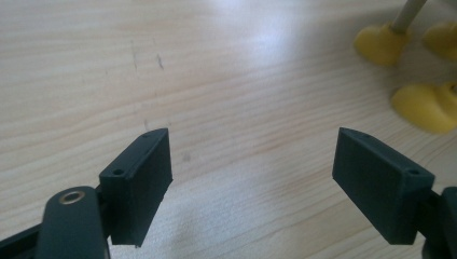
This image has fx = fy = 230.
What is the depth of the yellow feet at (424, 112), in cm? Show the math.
Actual span ≈ 3.4 cm
Edges: (424, 84), (424, 128)
Span in pixels = 128 - 84 = 44 px
Distance = focal length × actual span / span in pixels = 230 × 3.4 / 44 = 17.8 cm
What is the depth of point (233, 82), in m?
0.198
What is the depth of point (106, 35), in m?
0.227
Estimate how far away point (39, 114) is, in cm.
16.9
